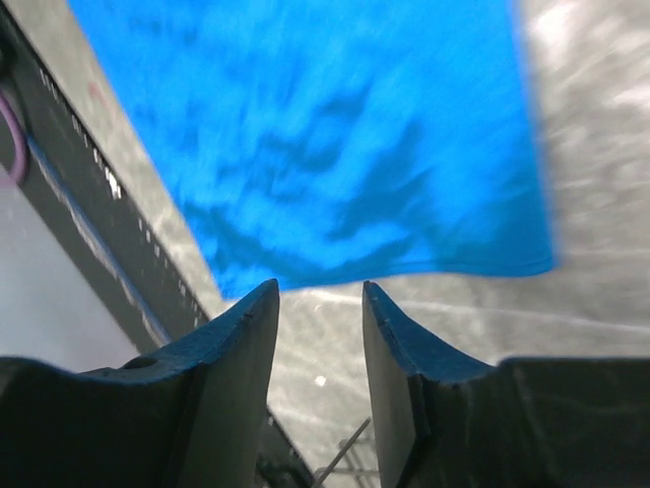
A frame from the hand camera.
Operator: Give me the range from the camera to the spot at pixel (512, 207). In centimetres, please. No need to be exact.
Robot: 19 cm
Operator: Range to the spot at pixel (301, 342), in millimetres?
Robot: 300 mm
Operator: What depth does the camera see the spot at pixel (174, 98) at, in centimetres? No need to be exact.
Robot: 25 cm
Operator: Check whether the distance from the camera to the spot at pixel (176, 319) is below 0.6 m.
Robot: yes
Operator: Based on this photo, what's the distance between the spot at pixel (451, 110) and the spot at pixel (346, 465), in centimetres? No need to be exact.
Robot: 30 cm
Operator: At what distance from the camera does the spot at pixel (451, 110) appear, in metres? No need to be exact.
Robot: 0.19 m
